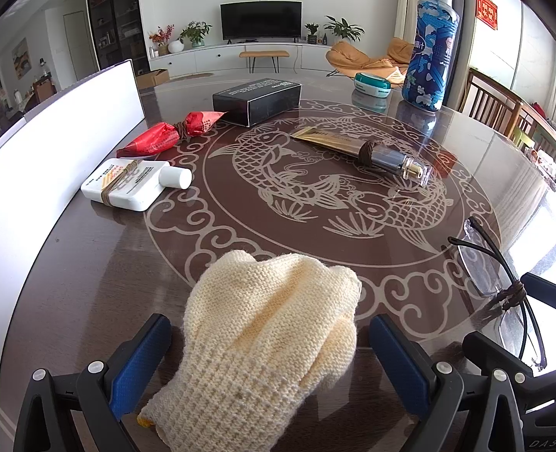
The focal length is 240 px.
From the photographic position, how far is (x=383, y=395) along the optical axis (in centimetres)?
8.6

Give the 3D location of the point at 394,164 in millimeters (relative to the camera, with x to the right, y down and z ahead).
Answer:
(100, -54, 181)

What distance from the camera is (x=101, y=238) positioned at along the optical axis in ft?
0.48

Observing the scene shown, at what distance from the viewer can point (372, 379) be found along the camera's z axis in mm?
92

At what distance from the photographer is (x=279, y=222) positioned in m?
0.16

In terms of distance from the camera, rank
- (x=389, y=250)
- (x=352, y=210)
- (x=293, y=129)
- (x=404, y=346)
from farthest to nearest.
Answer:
(x=293, y=129) > (x=352, y=210) > (x=389, y=250) > (x=404, y=346)

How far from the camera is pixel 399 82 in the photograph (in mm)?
1405

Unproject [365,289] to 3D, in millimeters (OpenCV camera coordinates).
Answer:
(51, 35, 126)

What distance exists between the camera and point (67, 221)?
158 mm

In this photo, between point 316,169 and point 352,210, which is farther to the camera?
point 316,169

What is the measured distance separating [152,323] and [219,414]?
0.168ft

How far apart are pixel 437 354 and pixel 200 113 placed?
0.936ft

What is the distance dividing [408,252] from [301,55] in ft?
8.97

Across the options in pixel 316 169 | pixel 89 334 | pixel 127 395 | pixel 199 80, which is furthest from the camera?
pixel 199 80

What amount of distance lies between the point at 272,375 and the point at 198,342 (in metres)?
0.03

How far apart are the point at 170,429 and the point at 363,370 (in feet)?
0.30

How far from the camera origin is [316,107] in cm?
30.3

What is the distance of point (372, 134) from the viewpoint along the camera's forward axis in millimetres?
257

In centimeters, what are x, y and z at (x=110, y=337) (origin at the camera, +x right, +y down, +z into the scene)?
(-9.5, 6.1, 9.9)

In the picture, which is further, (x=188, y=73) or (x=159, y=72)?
(x=188, y=73)

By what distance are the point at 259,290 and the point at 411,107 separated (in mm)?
462

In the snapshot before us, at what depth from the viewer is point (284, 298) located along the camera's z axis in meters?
0.09
